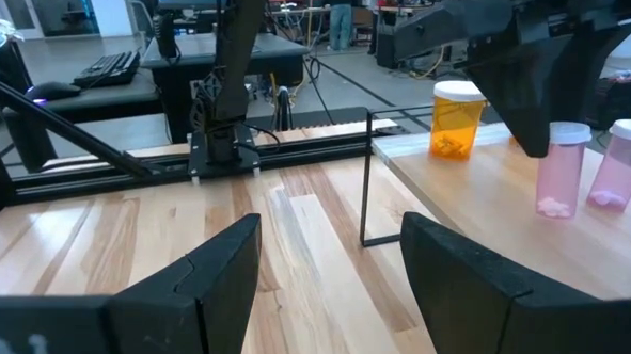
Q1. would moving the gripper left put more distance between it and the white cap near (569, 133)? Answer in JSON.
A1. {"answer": true}

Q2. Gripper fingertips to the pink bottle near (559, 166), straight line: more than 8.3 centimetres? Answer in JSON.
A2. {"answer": true}

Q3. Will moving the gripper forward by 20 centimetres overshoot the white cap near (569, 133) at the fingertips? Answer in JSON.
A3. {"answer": true}

